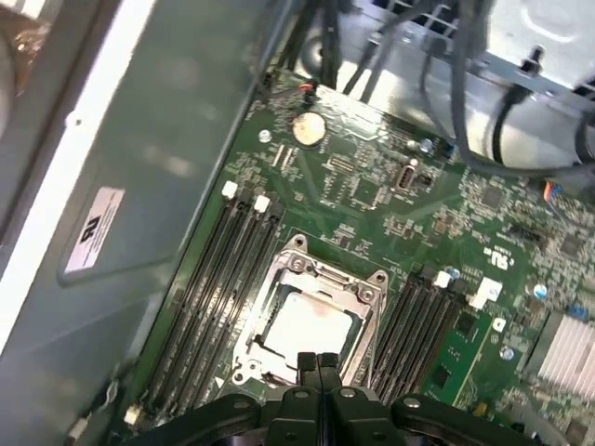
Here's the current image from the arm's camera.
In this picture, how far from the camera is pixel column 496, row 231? About 23.0 centimeters.
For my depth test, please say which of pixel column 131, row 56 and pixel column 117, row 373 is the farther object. Pixel column 117, row 373 lies farther out.
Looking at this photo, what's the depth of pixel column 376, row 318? Roughly 22.9 centimeters from the viewpoint.
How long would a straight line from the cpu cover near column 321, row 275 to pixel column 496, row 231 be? Roughly 11.4 centimeters.
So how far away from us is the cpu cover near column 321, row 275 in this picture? I'd estimate 22.5 centimeters.
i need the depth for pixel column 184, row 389 Approximately 23.0 centimeters.
